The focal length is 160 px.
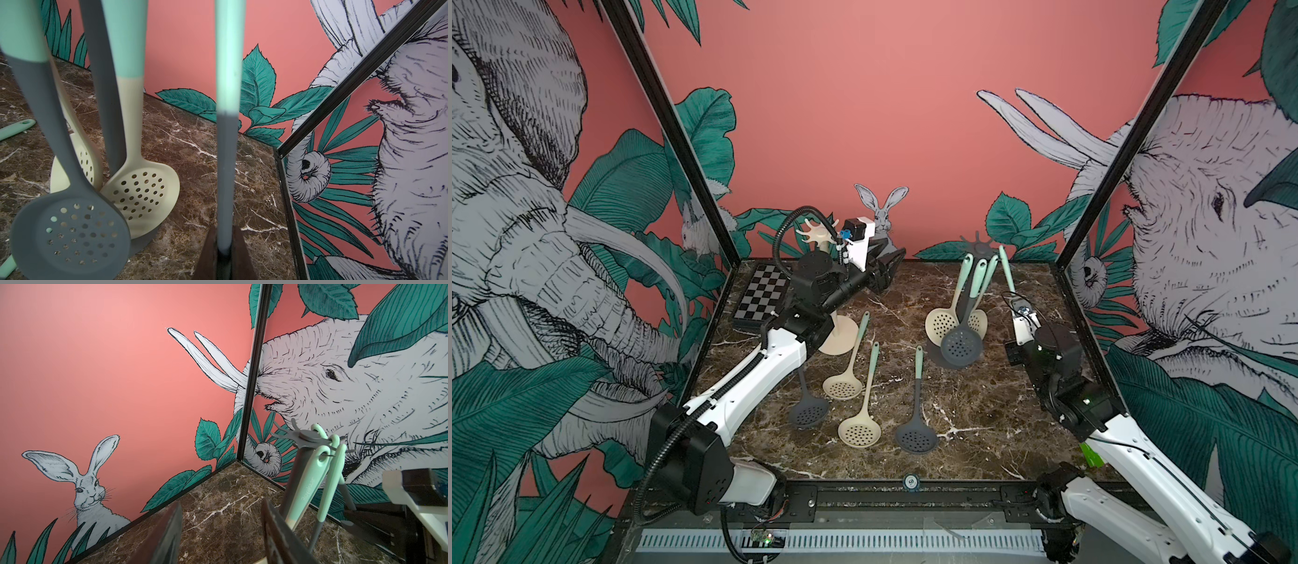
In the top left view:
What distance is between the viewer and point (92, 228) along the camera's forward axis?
16.2 centimetres

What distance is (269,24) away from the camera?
421 millimetres

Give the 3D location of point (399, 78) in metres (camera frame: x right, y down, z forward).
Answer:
(0.425, -0.148, 0.374)

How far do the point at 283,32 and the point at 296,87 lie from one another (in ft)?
0.540

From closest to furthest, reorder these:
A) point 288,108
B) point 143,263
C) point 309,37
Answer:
point 143,263
point 309,37
point 288,108

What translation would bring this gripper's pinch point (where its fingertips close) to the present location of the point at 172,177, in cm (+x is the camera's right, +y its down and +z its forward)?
(-6.9, -0.7, 11.9)

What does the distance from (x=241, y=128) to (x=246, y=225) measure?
1.177 ft

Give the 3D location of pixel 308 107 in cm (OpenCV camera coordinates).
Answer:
(31.2, -12.1, 56.3)

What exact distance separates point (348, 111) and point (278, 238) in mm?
404

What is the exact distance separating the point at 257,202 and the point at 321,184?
8.17 inches

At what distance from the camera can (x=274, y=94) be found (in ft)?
1.786

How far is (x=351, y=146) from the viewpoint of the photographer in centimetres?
43.0

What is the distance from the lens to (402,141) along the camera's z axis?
0.331 m

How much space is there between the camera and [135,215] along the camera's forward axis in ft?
0.659

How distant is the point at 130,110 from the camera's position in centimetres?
10.3

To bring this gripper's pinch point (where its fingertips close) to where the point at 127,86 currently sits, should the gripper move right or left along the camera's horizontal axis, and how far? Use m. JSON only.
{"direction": "left", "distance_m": 0.054}

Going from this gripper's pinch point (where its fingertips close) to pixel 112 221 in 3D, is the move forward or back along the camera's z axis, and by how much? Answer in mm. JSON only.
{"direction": "forward", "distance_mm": 64}

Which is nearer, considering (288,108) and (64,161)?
(64,161)

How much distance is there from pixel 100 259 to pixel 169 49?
0.494 meters

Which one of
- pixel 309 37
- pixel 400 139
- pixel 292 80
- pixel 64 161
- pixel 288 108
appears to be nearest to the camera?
pixel 64 161

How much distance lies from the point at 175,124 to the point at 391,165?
548mm

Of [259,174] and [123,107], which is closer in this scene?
[123,107]

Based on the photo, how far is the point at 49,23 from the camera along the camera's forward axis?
45.0cm

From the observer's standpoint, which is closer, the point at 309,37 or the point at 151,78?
the point at 309,37

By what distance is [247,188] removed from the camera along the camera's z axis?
462 millimetres

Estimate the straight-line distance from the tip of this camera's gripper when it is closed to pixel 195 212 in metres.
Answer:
0.287

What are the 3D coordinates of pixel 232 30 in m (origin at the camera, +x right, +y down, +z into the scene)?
(0.003, -0.032, 0.048)
